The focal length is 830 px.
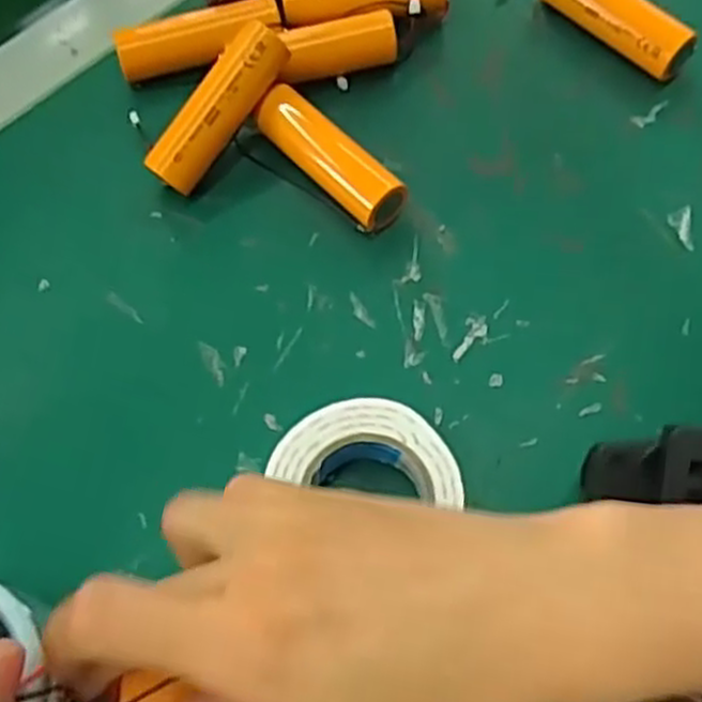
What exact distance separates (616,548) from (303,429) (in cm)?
11.4

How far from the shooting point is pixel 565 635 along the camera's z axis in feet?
0.59

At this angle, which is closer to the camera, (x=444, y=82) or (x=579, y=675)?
(x=579, y=675)

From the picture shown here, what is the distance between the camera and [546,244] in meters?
0.33

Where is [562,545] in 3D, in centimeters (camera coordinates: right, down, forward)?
(5.0, 4.6, 19.6)

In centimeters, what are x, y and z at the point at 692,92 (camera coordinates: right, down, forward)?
(14.6, -11.0, 36.2)

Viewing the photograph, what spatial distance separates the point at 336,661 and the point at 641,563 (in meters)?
0.07

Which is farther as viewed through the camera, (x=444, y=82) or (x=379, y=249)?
(x=444, y=82)

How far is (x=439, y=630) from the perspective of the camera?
180 millimetres

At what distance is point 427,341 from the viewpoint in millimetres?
313

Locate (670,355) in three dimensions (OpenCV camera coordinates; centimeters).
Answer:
(11.8, 0.2, 30.9)

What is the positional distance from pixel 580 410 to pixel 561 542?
0.361ft

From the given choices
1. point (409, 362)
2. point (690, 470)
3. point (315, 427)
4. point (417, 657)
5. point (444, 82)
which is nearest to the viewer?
point (417, 657)

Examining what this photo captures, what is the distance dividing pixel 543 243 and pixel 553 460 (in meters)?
0.09

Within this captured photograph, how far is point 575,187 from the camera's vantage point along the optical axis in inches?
13.44

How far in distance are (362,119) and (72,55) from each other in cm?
13.8

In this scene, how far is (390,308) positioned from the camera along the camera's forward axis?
0.32 m

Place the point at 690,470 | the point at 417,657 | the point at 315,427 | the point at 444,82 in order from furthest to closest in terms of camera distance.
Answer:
the point at 444,82 > the point at 315,427 > the point at 690,470 > the point at 417,657

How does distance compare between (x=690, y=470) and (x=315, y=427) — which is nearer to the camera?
(x=690, y=470)

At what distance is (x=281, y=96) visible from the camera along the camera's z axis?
34.2 cm

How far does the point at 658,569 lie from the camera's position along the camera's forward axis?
19.3cm

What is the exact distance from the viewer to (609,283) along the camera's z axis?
0.32m

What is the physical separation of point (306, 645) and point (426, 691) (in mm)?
28
